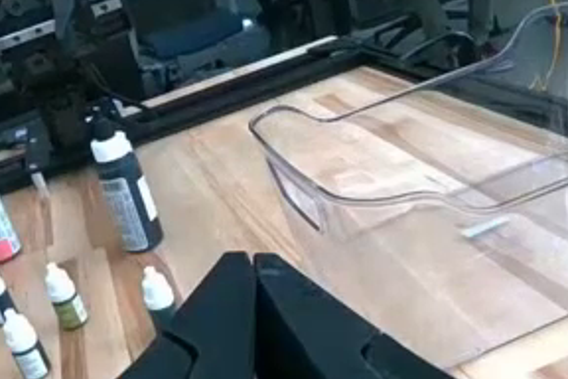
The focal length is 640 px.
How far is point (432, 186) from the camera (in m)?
0.457
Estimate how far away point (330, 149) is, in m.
0.560
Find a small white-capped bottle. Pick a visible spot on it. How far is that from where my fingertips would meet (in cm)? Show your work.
Where the fingertips would meet: at (258, 276), depth: about 10.9 cm
Small white-capped bottle: at (20, 334), depth: about 39.0 cm
Ahead = object depth - fingertip depth = 39.0 - 10.9 = 28.1 cm
Right of the fingertips: about -11.8 cm
Down from the fingertips: about 8.4 cm
Straight-line distance = sqrt(ahead^2 + right^2 + down^2) = sqrt(28.1^2 + (-11.8)^2 + 8.4^2) = 31.6 cm
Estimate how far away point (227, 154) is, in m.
0.614
